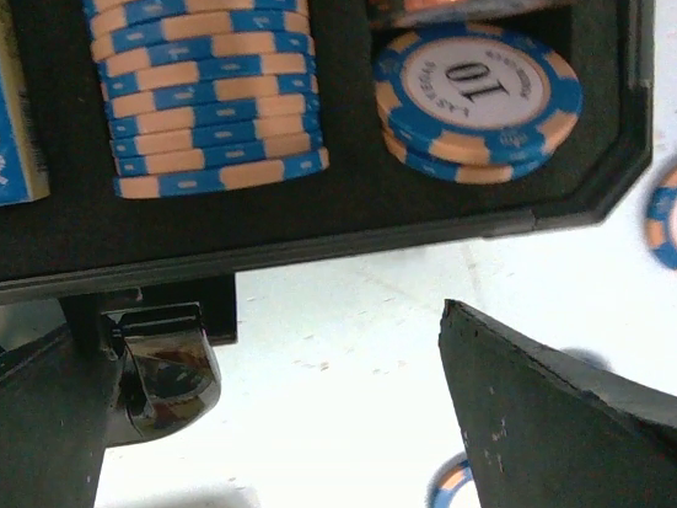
Q1. Which has the larger distance to the camera, the point at (610, 148) or the point at (324, 401)?
A1. the point at (324, 401)

Q2. Let me know how far beyond the point at (210, 240) the point at (670, 333) sits along the viewing direction. (Unit: inches)
A2. around 3.7in

Q3. How far is the point at (210, 240) to the point at (324, 401)? (Unit: inches)
A3. around 3.8in

Q4. Estimate the distance that separates the point at (670, 333) and the point at (610, 148). (Unit: inches)
A4. around 4.3in

Q5. Now find how far the point at (379, 460) is from the point at (86, 128). (Unit: inches)
A5. around 5.7in

Q6. How much distance separates the camera from the point at (379, 460)? (Unit: inches)
A6. around 7.1in

